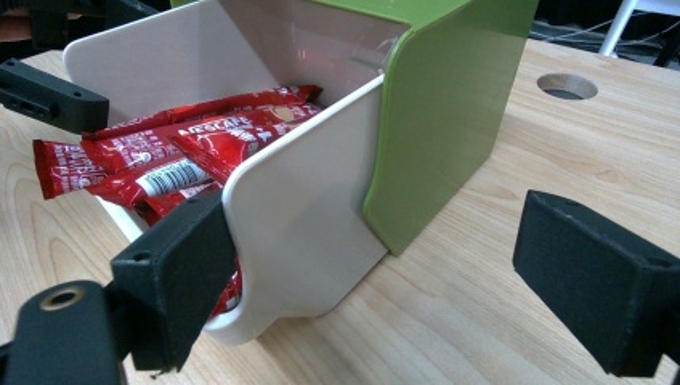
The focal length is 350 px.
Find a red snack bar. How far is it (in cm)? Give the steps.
Position in the image: (66, 170)
Opposite edges: (63, 143), (76, 190)
Span in the image = √((76 - 63)² + (190 - 143)²) = 49 px
True span ≈ 2.3 cm
Distance from the camera = focal length × true span / span in the image = 350 × 2.3 / 49 = 16.4 cm
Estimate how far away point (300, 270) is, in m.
0.127
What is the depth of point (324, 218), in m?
0.117
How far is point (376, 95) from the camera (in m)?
0.104
